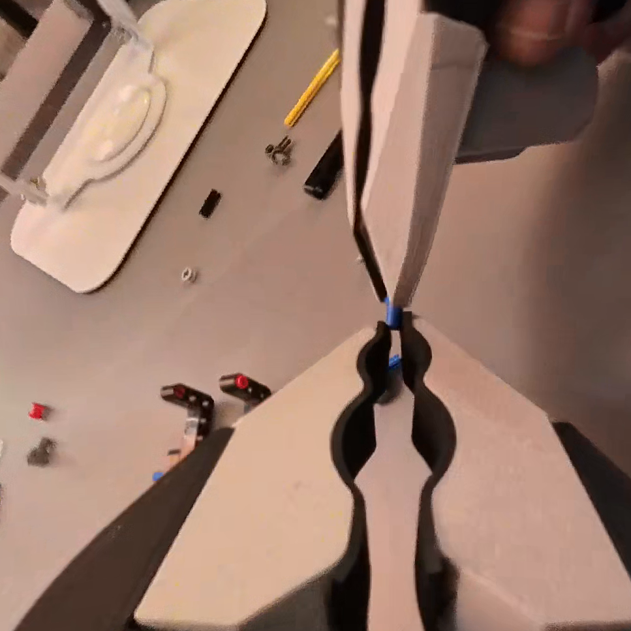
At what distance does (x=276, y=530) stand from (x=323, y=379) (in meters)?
0.04

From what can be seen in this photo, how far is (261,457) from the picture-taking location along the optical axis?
0.09 meters

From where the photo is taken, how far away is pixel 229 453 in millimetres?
89

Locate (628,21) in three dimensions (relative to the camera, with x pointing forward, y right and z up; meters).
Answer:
(0.138, 0.084, 0.076)

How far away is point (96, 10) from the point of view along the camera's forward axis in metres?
0.52

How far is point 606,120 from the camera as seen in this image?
18.8cm

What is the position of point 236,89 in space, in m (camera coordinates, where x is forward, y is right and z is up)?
(0.355, -0.042, 0.133)

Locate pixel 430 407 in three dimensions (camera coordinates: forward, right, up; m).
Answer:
(0.097, 0.023, -0.019)

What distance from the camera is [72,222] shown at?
1.324ft

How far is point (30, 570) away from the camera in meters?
0.28

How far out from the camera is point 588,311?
161 millimetres

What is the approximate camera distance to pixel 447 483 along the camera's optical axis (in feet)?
0.25

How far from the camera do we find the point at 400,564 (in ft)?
0.53
